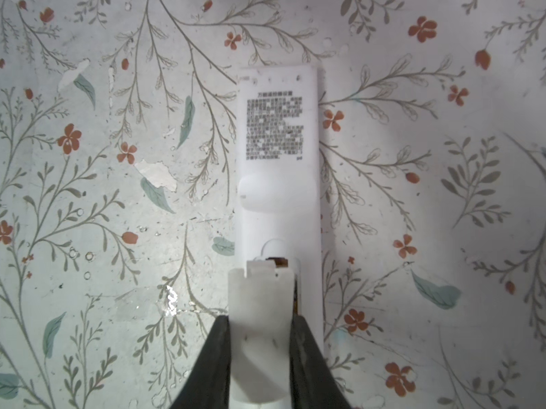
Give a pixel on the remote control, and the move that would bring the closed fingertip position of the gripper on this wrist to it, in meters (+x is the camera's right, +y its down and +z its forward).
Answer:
[277,141], offset (0.009, -0.081, 0.033)

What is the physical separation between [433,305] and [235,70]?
0.599ft

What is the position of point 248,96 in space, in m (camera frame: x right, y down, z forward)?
(-0.015, -0.060, 0.133)

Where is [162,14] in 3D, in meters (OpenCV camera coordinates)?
(-0.081, -0.131, 0.160)

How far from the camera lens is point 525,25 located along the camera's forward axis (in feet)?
0.480

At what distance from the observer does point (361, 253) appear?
0.140 meters

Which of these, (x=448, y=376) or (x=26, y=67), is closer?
(x=448, y=376)

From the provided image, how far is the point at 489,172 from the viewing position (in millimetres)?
141

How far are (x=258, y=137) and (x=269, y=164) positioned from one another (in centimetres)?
1.7

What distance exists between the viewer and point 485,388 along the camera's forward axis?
13.2cm

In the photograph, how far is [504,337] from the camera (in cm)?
13.3

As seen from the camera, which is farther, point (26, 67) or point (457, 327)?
point (26, 67)

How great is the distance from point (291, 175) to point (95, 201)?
0.135 metres

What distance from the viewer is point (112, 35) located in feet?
0.525

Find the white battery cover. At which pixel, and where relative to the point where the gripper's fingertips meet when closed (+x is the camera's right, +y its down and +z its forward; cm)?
[260, 294], offset (0.1, -1.6, -0.6)

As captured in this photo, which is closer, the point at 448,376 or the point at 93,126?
the point at 448,376

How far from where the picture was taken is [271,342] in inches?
3.54

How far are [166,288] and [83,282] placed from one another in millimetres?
58

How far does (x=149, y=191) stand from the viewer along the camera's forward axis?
0.489 ft
